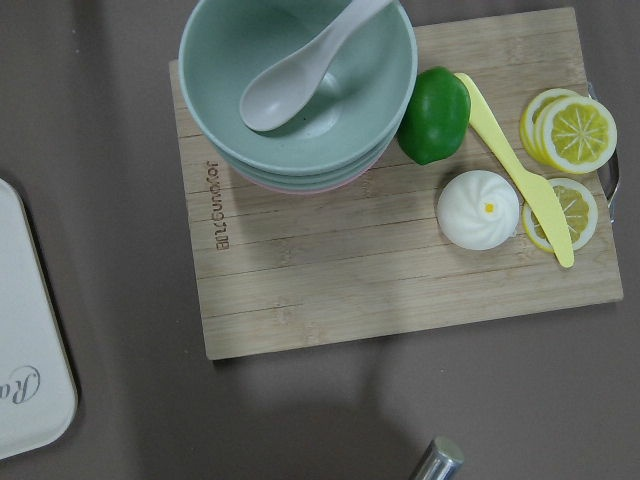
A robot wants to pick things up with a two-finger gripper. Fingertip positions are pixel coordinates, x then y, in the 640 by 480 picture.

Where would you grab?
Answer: [[529, 174], [597, 97]]

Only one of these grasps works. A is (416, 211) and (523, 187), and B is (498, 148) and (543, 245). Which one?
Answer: A

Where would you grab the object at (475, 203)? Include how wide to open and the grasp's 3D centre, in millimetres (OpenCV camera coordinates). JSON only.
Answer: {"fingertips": [[455, 161], [489, 262]], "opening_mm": 81, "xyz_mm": [115, -20, 351]}

